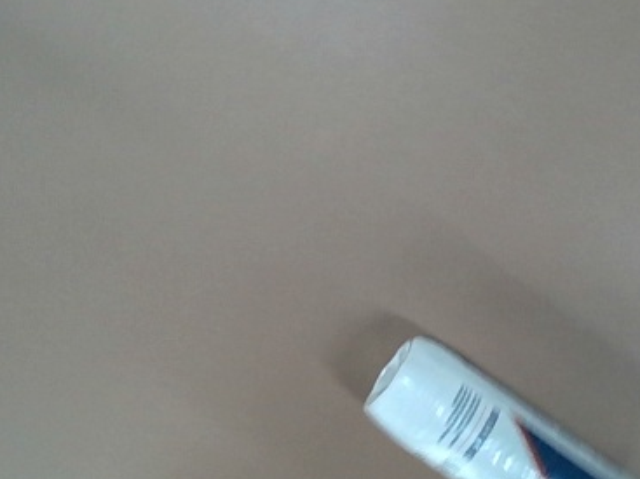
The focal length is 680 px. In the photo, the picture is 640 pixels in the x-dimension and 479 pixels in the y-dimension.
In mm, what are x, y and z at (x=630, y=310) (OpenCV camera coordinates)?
(229, 52, 476)

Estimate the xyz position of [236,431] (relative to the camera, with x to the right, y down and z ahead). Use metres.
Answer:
(-0.067, 0.156, 0.550)

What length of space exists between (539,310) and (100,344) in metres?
0.35

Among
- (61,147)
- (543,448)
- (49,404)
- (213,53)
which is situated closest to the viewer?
(543,448)

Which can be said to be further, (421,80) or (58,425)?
(58,425)

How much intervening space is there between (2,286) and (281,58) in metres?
0.29

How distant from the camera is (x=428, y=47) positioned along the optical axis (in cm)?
47.0

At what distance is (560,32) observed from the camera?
45.3cm

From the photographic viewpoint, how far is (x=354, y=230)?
0.50 meters

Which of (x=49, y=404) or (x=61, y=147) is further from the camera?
(x=49, y=404)

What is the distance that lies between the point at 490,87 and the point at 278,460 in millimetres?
335

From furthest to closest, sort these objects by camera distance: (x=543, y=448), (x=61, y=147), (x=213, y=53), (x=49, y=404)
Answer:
(x=49, y=404)
(x=61, y=147)
(x=213, y=53)
(x=543, y=448)

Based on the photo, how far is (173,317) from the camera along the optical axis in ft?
1.77

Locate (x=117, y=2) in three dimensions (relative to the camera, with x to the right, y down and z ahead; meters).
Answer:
(-0.141, -0.166, 0.503)

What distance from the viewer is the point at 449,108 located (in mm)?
475

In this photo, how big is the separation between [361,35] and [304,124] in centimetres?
7.3

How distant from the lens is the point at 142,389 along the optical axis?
557 mm

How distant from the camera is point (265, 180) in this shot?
1.664 ft

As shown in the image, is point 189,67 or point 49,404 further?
point 49,404

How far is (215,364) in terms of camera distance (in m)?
0.54

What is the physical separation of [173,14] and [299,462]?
1.158ft

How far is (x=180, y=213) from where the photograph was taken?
523mm

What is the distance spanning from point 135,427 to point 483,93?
38.2 cm
